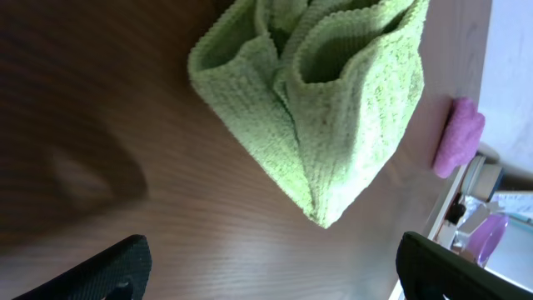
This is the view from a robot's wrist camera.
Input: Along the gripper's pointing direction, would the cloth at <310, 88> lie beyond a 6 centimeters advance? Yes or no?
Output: no
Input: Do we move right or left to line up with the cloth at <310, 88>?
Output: right
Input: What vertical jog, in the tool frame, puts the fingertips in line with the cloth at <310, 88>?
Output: 5.0 centimeters up
